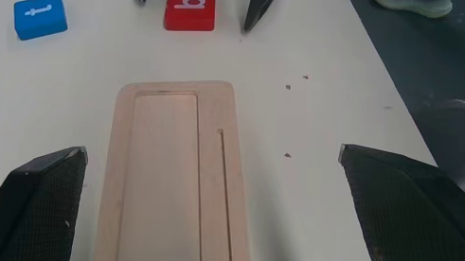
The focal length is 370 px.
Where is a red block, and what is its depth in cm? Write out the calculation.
Pixel: (189, 8)
Opposite edges: (166, 10), (214, 10)
Size in pixels = 214 - 166 = 48 px
Physical size ≈ 3.0 cm
Distance from the camera = focal length · physical size / size in pixels = 370 · 3.0 / 48 = 23.1 cm
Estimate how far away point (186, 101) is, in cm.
16.9
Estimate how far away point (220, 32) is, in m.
0.230
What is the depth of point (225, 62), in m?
0.211
